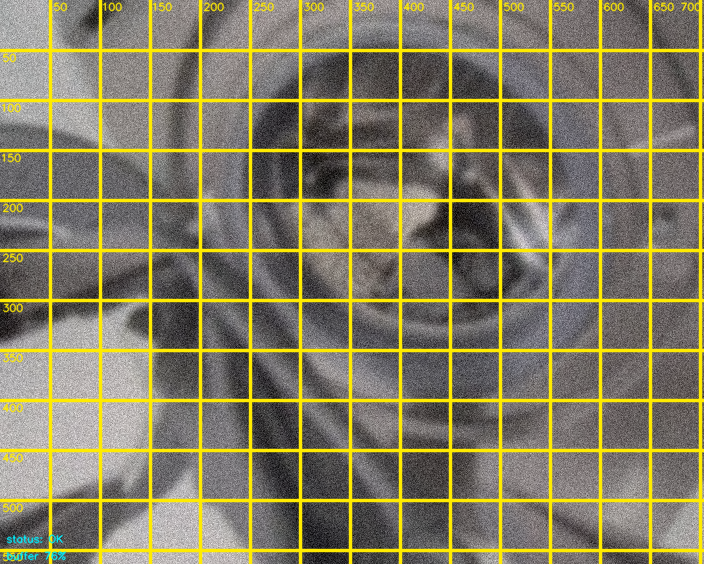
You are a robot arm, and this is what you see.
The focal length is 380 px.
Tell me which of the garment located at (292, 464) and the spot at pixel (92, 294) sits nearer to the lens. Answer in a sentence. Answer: Comparing the garment located at (292, 464) with the spot at pixel (92, 294), the nearer to the camera is the spot at pixel (92, 294).
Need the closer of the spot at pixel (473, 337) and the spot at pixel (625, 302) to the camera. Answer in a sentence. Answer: Of the spot at pixel (473, 337) and the spot at pixel (625, 302), nearest the camera position is the spot at pixel (625, 302).
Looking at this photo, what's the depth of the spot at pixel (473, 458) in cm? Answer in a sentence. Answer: The range from the camera to the spot at pixel (473, 458) is 38.9 centimeters.
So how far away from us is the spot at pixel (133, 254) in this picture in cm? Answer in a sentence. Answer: From the look of it, the spot at pixel (133, 254) is 12.7 centimeters from the camera.
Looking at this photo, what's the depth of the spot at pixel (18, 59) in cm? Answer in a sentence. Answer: Looking through the camera, the spot at pixel (18, 59) is about 99.2 centimeters away.
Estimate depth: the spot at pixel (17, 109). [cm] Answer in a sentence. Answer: From the lens, the spot at pixel (17, 109) is about 116.0 centimeters away.
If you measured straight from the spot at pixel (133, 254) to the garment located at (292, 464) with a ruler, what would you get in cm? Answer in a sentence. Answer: The distance separating the spot at pixel (133, 254) and the garment located at (292, 464) is roughly 11.2 centimeters.
